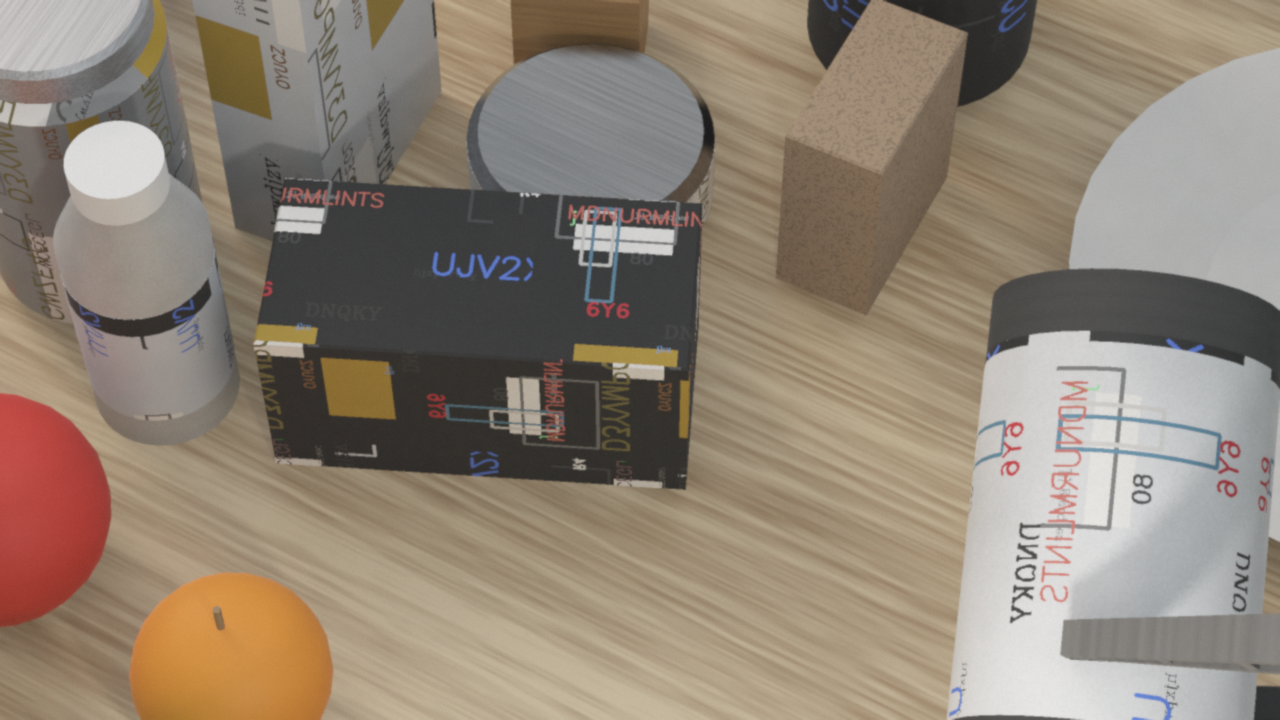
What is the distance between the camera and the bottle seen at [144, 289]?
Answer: 34.5 in
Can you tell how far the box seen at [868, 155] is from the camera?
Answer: 36.1 in
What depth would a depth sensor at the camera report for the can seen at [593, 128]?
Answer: 38.5 in
